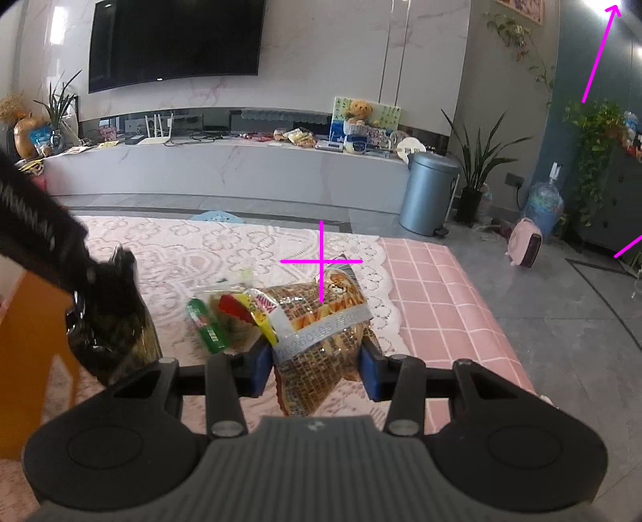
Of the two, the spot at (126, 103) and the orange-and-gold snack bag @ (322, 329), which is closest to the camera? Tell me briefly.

I'd say the orange-and-gold snack bag @ (322, 329).

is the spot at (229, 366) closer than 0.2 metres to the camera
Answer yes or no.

Yes

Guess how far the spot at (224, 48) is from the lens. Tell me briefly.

Looks like 1.26 metres.

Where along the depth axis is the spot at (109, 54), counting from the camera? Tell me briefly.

Close to 1.17 metres.

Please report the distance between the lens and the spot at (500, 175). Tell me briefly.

That's 1.77 metres.

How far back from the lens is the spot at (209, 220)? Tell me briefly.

It's roughly 1.04 metres from the lens.

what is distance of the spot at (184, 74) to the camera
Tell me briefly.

Around 1.33 metres.

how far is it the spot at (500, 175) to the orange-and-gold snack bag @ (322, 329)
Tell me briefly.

My estimate is 2.21 metres.

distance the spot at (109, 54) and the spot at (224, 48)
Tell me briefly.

About 0.82 metres apart.

